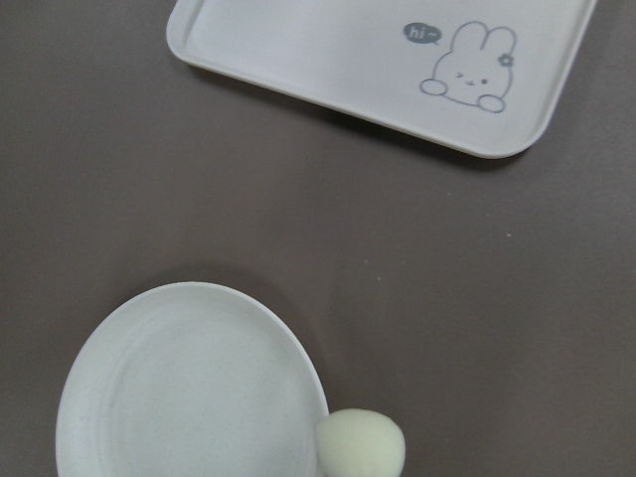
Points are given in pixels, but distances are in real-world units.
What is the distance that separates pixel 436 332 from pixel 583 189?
0.131 meters

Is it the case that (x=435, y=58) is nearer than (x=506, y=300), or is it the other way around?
(x=506, y=300)

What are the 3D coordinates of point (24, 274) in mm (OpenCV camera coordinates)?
(-250, 32, 388)

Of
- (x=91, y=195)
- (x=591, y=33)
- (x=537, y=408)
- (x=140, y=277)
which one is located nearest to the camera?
(x=537, y=408)

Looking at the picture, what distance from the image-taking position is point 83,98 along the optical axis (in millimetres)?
409

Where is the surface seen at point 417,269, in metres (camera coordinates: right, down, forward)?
(0.066, 0.022, 0.310)

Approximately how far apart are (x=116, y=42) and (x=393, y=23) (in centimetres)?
24.6

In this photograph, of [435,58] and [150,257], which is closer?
[435,58]

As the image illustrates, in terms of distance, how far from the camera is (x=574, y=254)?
288mm

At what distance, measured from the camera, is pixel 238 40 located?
37.9cm

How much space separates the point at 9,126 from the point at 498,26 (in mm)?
429

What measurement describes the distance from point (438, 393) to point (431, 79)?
0.216m

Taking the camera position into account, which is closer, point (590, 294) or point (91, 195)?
point (590, 294)

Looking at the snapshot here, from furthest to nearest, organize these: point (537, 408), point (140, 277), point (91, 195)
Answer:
point (91, 195)
point (140, 277)
point (537, 408)

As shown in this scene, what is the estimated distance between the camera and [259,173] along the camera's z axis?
0.352 metres

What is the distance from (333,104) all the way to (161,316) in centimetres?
20.0

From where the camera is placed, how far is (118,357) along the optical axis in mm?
338

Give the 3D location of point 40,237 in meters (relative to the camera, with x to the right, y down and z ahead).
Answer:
(-0.238, 0.000, 0.391)

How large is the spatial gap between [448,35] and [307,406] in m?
0.279

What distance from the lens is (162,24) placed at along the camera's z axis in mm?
403

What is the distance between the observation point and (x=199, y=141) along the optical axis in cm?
37.1

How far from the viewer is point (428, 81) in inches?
13.07

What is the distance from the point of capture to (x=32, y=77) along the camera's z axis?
429mm
